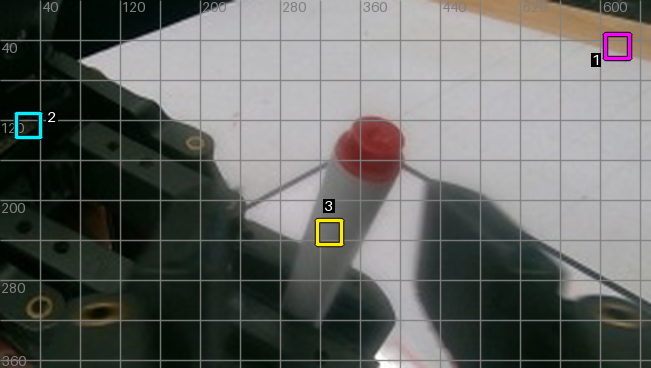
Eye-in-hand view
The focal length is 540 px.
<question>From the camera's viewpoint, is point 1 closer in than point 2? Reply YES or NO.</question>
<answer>NO.</answer>
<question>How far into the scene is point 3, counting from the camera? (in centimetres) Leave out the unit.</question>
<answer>8.4</answer>
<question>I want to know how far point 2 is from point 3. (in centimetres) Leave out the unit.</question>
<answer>8.9</answer>
